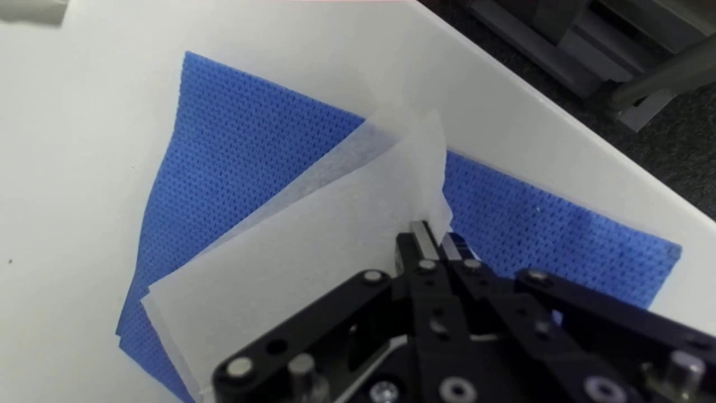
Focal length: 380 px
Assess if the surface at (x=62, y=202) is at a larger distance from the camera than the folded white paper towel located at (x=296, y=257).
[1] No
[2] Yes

[2] Yes

